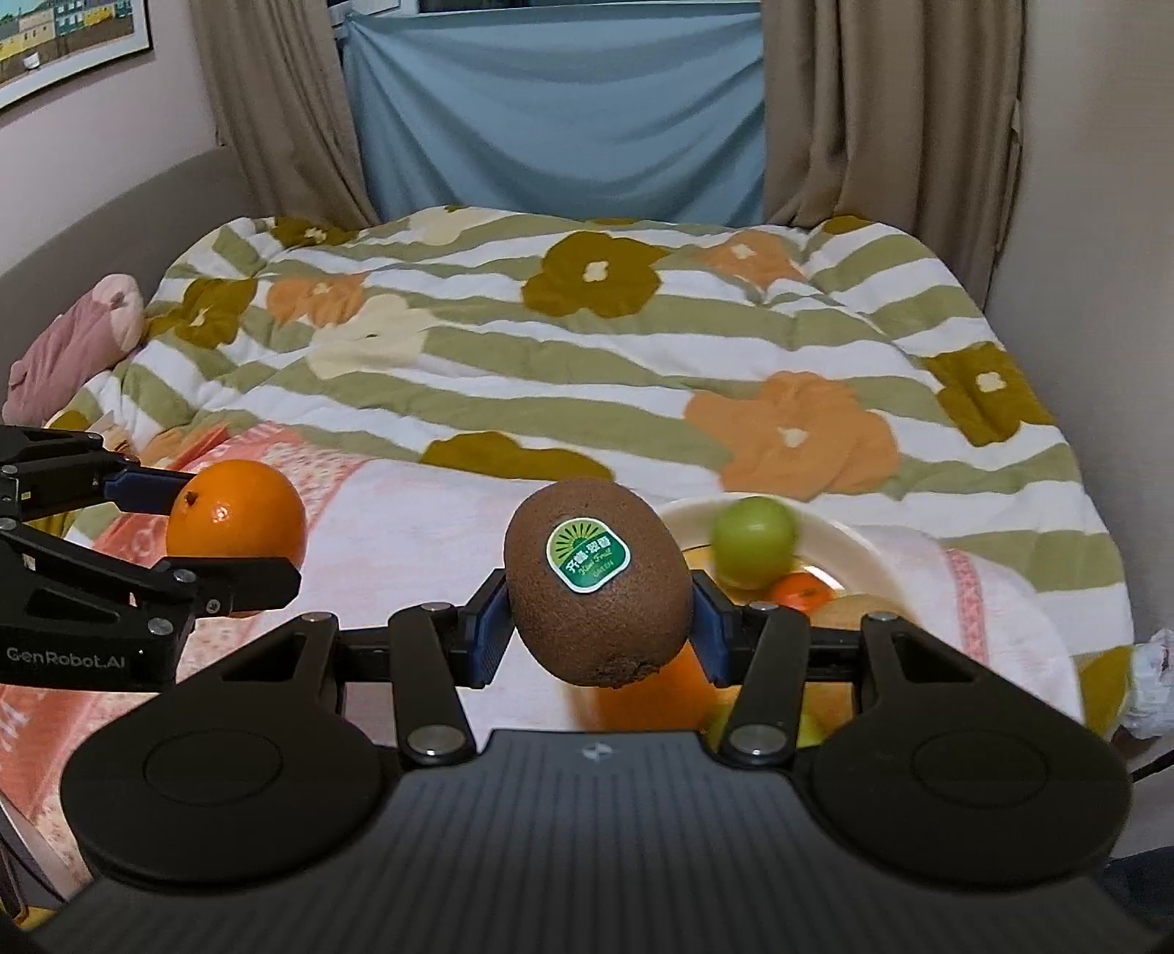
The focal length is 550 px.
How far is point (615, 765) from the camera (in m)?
0.053
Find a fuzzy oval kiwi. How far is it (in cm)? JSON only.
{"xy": [599, 588], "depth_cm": 11.6}
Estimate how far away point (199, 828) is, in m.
0.033
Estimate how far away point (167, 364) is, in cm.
79.9
